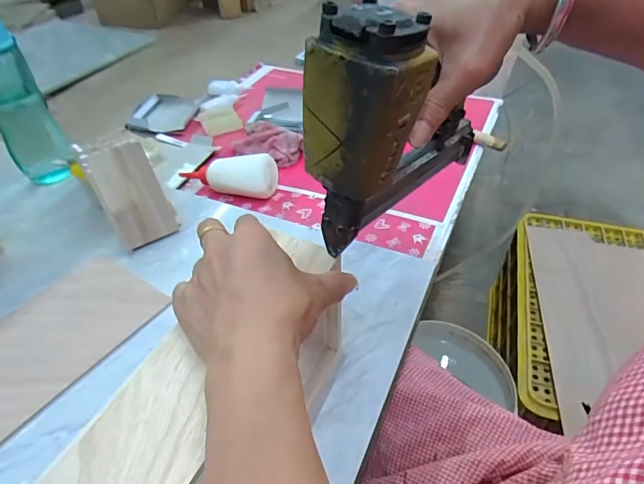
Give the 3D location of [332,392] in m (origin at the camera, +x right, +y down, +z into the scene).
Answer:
(0.010, 0.143, 0.409)

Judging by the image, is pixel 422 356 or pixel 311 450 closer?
pixel 311 450

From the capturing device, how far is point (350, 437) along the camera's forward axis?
379mm

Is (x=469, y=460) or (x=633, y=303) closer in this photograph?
(x=469, y=460)

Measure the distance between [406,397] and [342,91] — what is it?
1.246 ft

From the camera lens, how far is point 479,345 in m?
0.827

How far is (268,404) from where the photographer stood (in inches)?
7.68

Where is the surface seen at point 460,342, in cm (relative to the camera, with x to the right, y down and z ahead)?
(26.8, 19.3, 83.6)

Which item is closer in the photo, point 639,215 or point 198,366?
point 198,366

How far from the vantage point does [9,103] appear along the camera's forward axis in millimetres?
623

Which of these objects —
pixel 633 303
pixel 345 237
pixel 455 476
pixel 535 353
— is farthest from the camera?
pixel 633 303

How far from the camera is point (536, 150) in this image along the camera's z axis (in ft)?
6.775

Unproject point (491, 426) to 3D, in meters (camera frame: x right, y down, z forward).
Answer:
(0.175, 0.191, 0.447)

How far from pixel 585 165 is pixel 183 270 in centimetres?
199.5

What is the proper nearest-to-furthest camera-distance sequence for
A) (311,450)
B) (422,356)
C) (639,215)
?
1. (311,450)
2. (422,356)
3. (639,215)

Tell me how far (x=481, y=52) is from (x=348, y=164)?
11.3cm

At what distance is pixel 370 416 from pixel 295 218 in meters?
0.312

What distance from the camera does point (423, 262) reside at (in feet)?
1.740

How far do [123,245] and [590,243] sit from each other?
42.19 inches

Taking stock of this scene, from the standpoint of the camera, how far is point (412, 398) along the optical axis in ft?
1.612

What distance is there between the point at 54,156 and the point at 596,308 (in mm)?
1143

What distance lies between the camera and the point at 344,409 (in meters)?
0.397

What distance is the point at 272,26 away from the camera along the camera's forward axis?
1260 mm
